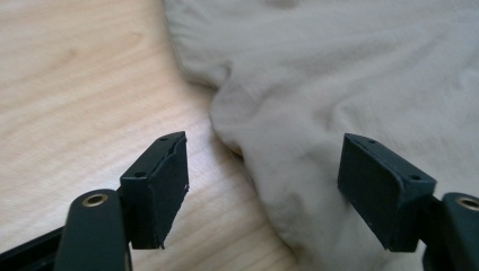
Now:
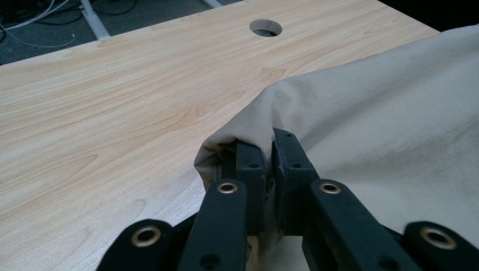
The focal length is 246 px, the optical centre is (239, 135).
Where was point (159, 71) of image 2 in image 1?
out of view
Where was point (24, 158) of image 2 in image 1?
out of view
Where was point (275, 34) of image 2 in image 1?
out of view
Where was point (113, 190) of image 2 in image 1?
[106, 21]
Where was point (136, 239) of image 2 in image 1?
on the gripper
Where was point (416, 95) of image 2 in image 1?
out of view
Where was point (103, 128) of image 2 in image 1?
out of view
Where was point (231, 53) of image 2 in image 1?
out of view
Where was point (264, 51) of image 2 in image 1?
out of view
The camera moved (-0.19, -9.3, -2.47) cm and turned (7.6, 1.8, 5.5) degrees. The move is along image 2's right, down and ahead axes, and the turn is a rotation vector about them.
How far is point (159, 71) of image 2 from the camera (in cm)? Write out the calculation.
Match in image 1: out of view, so can't triangulate
Depth by eye ~ 29.3 cm
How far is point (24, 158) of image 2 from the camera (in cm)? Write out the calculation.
Match in image 1: out of view, so can't triangulate
Depth by eye ~ 21.3 cm
